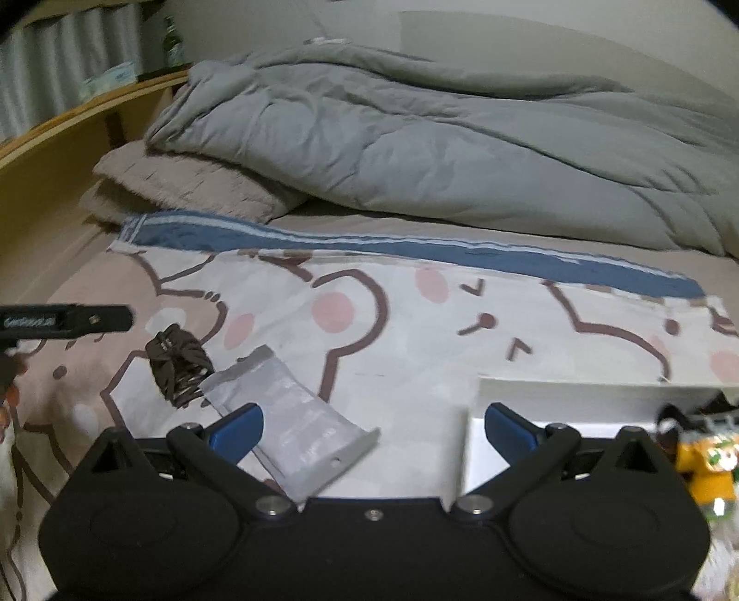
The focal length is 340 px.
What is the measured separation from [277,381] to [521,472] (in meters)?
0.240

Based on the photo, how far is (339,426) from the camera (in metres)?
0.241

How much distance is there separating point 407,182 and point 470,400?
35.6cm

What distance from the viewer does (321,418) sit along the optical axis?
24.5 centimetres

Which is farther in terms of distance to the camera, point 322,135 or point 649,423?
point 322,135

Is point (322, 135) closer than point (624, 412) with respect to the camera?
No

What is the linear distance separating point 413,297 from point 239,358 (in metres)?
0.183

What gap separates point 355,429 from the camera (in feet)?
0.792

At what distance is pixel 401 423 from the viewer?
0.258 m

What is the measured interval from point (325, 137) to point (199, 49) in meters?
0.902

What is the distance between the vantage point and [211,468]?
0.065 m

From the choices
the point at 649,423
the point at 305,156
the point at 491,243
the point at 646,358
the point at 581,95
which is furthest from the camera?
the point at 581,95

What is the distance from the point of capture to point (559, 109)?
1.698ft

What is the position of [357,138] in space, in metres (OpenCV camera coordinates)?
(-0.031, -0.295, 0.502)

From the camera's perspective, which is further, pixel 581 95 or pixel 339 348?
pixel 581 95

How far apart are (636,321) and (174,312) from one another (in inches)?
21.44

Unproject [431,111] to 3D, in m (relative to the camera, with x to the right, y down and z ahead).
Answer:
(0.100, -0.383, 0.540)

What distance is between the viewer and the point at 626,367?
0.270 m

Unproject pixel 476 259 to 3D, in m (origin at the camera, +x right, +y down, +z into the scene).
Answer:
(0.119, -0.073, 0.394)

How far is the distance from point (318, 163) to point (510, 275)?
13.39 inches

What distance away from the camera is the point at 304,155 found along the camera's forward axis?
486 mm

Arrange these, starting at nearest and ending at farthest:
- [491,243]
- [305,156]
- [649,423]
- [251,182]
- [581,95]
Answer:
[649,423]
[491,243]
[305,156]
[251,182]
[581,95]

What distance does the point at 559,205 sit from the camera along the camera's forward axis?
1.467 ft
